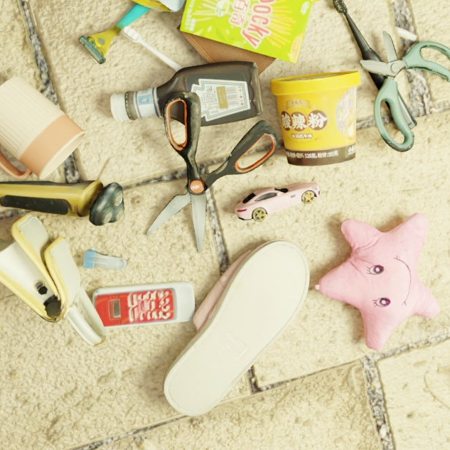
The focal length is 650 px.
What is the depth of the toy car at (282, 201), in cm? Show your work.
Opposite edges: (235, 215), (317, 184)
Physical size across the view ≈ 11.9 cm
Size in the image = sqrt((317 - 235)^2 + (215 - 184)^2) = 88 px
Depth = focal length * physical size / size in the image = 650 * 11.9 / 88 = 87.9 cm
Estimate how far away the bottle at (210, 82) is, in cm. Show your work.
Opposite edges: (110, 106), (259, 88)
Physical size across the view ≈ 19.7 cm
Size in the image = sqrt((259 - 110)^2 + (106 - 88)^2) = 150 px
Depth = focal length * physical size / size in the image = 650 * 19.7 / 150 = 85.4 cm
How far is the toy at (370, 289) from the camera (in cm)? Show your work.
Opposite edges: (373, 227), (374, 350)
Physical size across the view ≈ 17.2 cm
Size in the image = sqrt((374 - 373)^2 + (350 - 227)^2) = 123 px
Depth = focal length * physical size / size in the image = 650 * 17.2 / 123 = 90.9 cm
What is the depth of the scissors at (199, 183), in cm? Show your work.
Opposite edges: (194, 92), (147, 234)
Physical size across the view ≈ 19.6 cm
Size in the image = sqrt((194 - 147)^2 + (234 - 92)^2) = 150 px
Depth = focal length * physical size / size in the image = 650 * 19.6 / 150 = 84.9 cm
